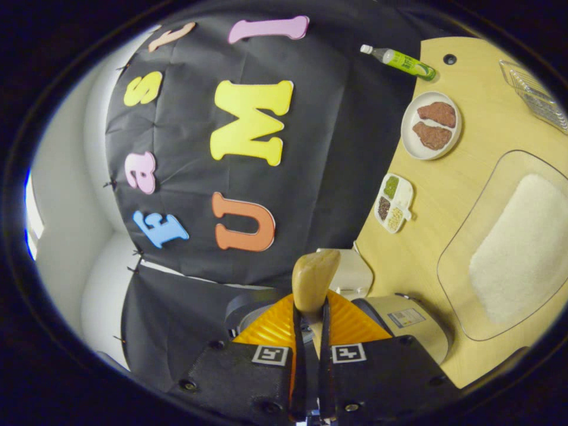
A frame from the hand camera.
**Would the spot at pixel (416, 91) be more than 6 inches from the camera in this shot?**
yes

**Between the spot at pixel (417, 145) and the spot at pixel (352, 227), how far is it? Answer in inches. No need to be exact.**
Estimated: 18 inches.

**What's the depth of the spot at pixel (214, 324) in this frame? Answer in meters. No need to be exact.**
Estimated at 0.75 meters.

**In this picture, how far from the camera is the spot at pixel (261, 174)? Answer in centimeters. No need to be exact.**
Roughly 68 centimeters.

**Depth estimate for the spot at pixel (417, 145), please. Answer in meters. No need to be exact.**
About 0.39 meters.

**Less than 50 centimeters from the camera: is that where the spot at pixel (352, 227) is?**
no

